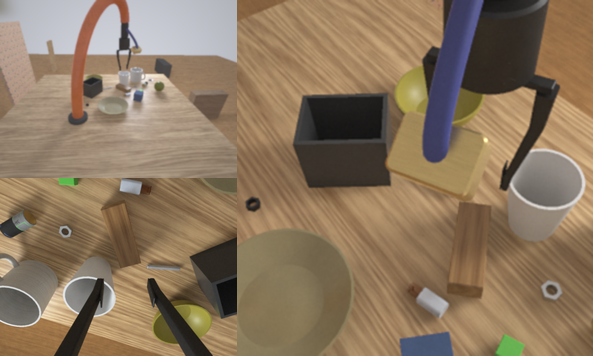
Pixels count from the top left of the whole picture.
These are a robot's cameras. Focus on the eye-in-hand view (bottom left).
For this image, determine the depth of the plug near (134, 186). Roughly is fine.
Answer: Measured from the camera, the plug near (134, 186) is 23 centimetres away.
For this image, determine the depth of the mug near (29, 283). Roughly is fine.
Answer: Measured from the camera, the mug near (29, 283) is 26 centimetres away.
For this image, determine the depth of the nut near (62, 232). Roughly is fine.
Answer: Measured from the camera, the nut near (62, 232) is 27 centimetres away.
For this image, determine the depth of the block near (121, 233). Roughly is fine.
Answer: Measured from the camera, the block near (121, 233) is 25 centimetres away.
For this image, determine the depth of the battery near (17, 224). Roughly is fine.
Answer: Measured from the camera, the battery near (17, 224) is 25 centimetres away.
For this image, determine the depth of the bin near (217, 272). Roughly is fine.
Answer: Measured from the camera, the bin near (217, 272) is 24 centimetres away.
